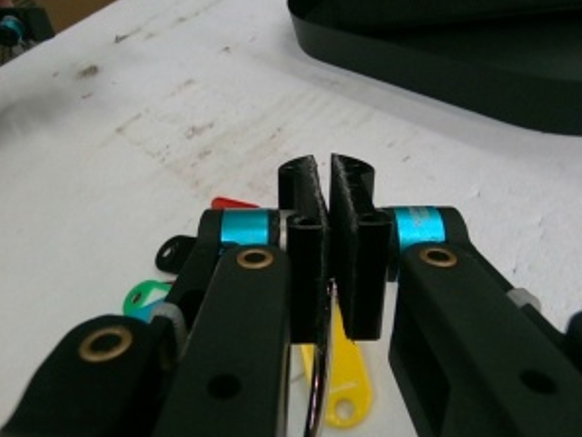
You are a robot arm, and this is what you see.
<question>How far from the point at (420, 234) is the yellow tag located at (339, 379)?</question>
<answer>0.080 m.</answer>
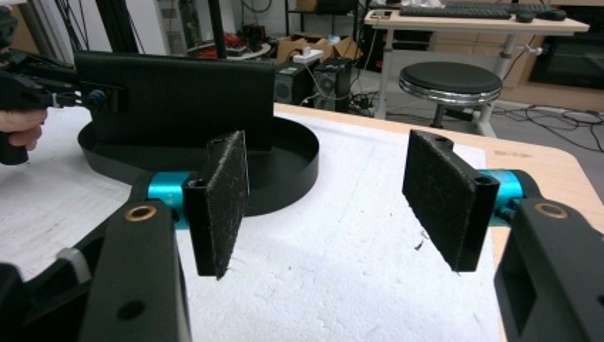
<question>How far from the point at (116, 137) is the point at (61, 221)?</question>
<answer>0.102 m.</answer>
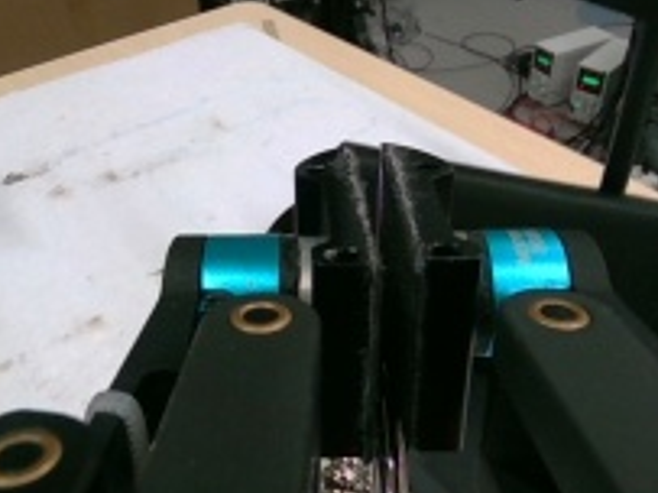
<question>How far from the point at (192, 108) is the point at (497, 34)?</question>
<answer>1.866 m.</answer>
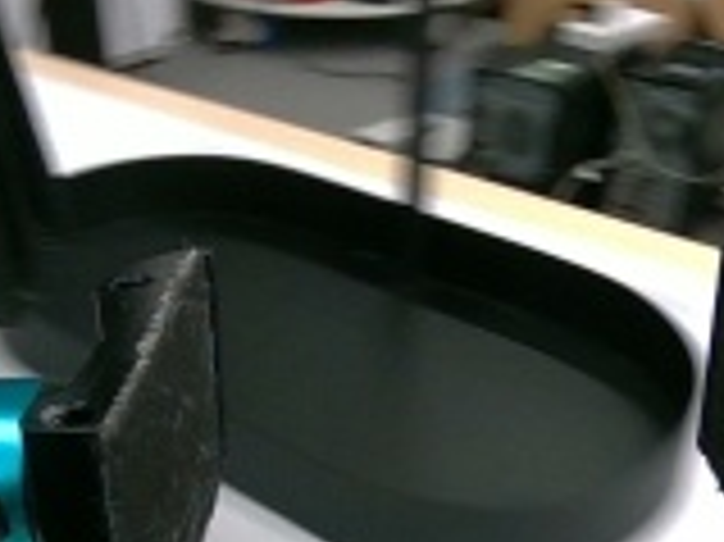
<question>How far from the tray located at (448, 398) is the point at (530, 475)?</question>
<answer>0.049 m.</answer>
